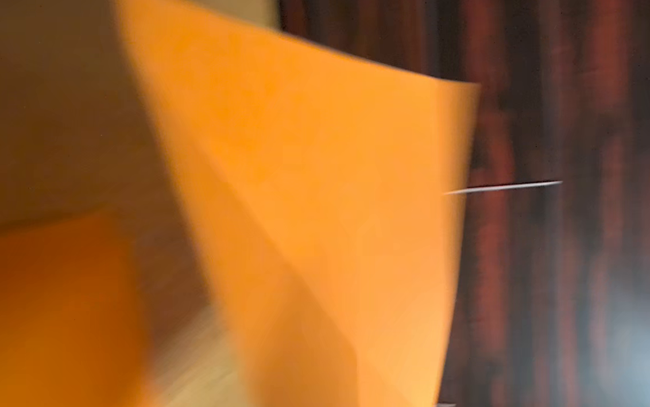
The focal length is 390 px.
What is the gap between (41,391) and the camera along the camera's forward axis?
13.7 cm

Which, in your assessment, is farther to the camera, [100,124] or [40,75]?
[100,124]

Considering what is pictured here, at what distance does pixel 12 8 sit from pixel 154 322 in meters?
0.127

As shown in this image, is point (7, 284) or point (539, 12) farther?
point (539, 12)

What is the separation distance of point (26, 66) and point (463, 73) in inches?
13.73

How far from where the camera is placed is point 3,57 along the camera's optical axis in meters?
0.138

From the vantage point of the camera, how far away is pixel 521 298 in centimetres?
38.9

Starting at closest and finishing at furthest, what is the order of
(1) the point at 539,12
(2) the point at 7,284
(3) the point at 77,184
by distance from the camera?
(2) the point at 7,284
(3) the point at 77,184
(1) the point at 539,12

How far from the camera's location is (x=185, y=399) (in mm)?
207

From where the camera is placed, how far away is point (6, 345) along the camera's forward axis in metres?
0.128

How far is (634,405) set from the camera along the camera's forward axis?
0.366 metres

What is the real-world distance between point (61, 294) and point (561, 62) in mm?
417

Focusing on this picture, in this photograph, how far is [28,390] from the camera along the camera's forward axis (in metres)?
0.133

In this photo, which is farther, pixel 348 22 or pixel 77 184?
pixel 348 22

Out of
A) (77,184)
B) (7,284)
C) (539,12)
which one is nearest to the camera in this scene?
(7,284)

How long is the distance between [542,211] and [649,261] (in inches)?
4.33

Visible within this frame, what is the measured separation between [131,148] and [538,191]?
358 mm

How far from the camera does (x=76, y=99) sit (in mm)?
162

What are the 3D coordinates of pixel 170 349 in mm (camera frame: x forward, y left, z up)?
(200, 79, -71)

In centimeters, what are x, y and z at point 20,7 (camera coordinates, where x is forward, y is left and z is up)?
(14.6, 10.3, 6.2)

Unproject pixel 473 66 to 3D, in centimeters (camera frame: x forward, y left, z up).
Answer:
(38.3, -14.8, 12.4)

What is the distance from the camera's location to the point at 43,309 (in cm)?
14.1

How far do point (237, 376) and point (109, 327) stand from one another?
116 millimetres
